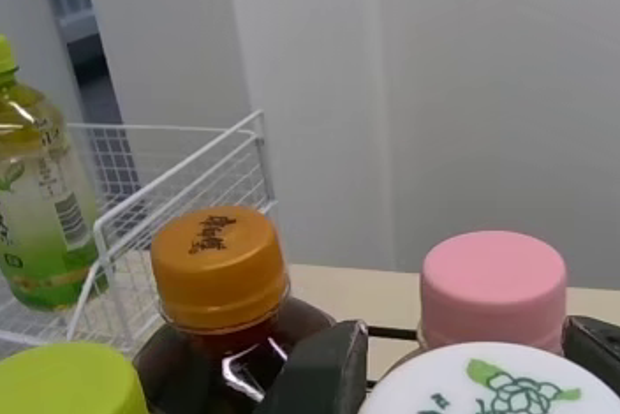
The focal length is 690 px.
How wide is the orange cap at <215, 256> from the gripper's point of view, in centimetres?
3.0
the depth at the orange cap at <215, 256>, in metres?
0.161
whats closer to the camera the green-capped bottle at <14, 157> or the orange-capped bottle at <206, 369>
orange-capped bottle
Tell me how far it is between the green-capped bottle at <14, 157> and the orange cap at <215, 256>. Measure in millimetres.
260
